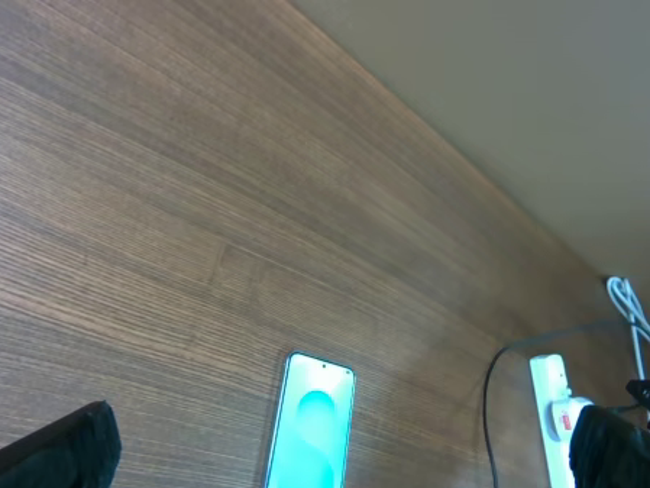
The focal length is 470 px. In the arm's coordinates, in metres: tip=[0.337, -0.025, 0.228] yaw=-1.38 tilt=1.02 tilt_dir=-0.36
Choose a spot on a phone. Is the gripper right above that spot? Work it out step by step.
Phone: pixel (304, 478)
Where the gripper would land: (75, 431)
Gap right in the picture ≈ 0.160 m
Gap up in the picture ≈ -0.031 m
Picture right, in the arm's axes = (cos(yaw), sin(yaw)) = (cos(-1.38), sin(-1.38)) = (0.190, -0.982)
Picture up, in the arm's axes = (-sin(yaw), cos(yaw)) = (0.982, 0.190)
Move = gap right * picture right + gap up * picture up = 0.160 * (0.190, -0.982) + (-0.031) * (0.982, 0.190) = (0.000, -0.163) m
Goal = tip + move = (0.337, -0.025) + (0.000, -0.163) = (0.337, -0.188) m
Length of the move = sqrt(0.000^2 + (-0.163)^2) = 0.163 m
Lined up (within 0.02 m)? 0.163 >= 0.02, so no
